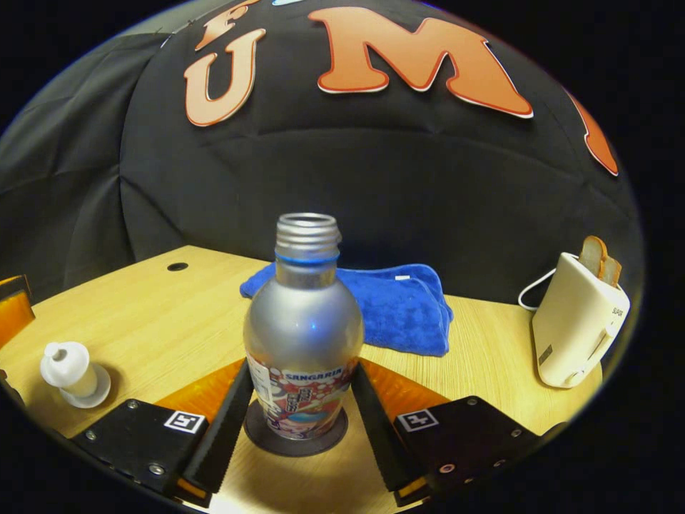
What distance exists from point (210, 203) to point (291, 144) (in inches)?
10.21

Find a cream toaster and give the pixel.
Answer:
(576,320)

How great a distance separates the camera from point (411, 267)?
0.404 meters

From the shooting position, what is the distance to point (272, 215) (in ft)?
1.438

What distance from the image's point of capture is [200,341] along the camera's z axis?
0.237m

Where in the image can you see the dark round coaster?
[300,448]

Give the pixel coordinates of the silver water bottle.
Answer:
[304,335]

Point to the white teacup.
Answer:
[69, 365]

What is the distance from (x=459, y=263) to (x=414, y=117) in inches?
11.53

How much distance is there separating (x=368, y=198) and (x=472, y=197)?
0.608 feet

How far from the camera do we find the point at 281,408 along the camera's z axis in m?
0.096

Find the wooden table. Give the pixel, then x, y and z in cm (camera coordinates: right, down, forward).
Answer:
[163,315], at (-27.5, 10.5, 26.7)

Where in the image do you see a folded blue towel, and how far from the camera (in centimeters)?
[404,308], 33.6 centimeters

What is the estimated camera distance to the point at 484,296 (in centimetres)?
39.6

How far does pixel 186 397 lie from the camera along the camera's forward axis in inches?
2.84

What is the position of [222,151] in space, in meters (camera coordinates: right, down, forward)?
(-0.241, -0.258, 0.389)

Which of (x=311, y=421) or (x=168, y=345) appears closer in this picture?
(x=311, y=421)

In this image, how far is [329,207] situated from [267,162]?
6.01 inches

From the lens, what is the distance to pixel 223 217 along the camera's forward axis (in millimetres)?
471

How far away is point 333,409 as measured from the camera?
112 mm

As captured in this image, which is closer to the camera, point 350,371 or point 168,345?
point 350,371

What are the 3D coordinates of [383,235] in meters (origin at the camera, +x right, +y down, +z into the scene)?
(0.075, -0.042, 0.407)

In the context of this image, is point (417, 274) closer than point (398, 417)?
No
